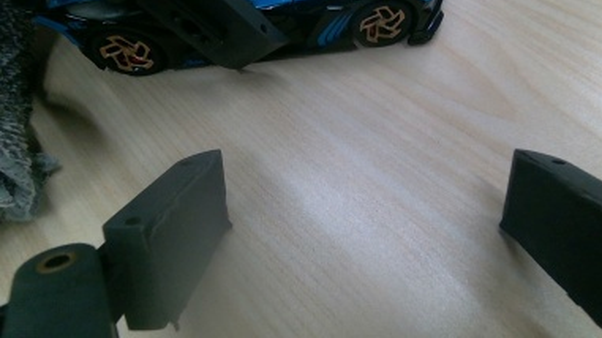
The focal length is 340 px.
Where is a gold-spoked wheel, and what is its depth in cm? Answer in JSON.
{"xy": [383, 21], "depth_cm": 12.3}
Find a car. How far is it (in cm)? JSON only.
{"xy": [343, 3], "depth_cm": 11.5}
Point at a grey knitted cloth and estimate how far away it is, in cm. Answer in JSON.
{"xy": [26, 166], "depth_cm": 10.7}
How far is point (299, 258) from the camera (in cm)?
9.6
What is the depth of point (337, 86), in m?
0.125
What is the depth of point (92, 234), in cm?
10.0
